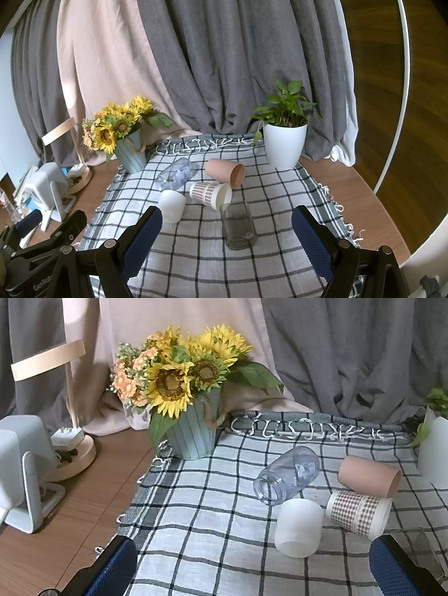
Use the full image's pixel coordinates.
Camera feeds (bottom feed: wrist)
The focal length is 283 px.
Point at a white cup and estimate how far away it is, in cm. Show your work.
Position in the image: (299, 527)
Edge pixels: (293, 557), (304, 499)
Apparent size = √((304 − 293)² + (557 − 499)²) = 59 px
Physical size ≈ 8.2 cm
Distance = focal length × physical size / apparent size = 283 × 8.2 / 59 = 39.3 cm
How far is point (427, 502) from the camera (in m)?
0.465
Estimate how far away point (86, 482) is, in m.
0.532
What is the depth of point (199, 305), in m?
0.553
